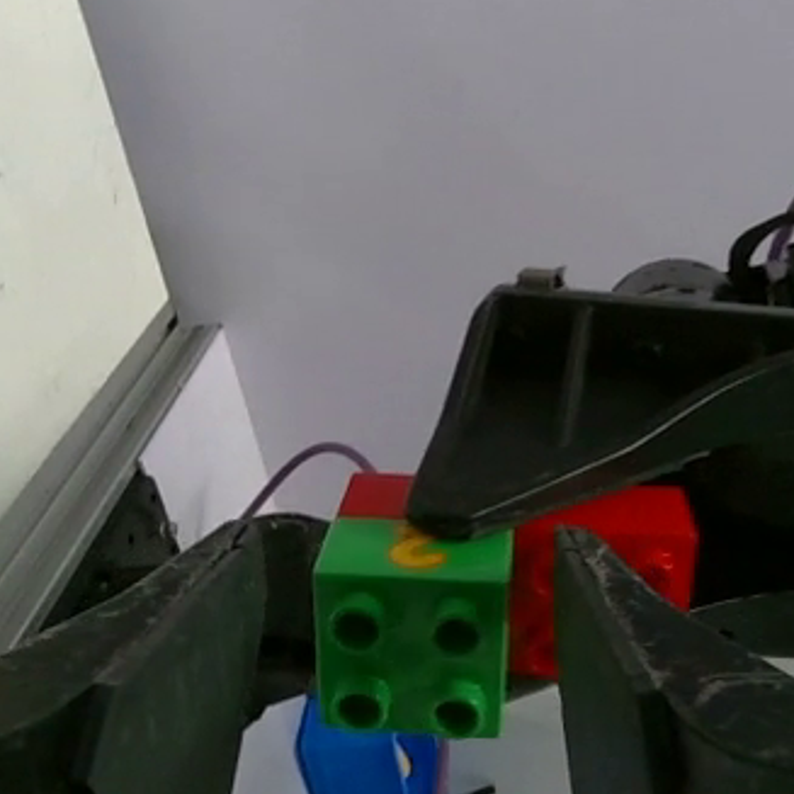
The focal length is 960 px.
the blue box/the green brick at (411, 632) farther from lens ... The blue box.
width of the green brick at (411, 632) ... 3.1 centimetres.
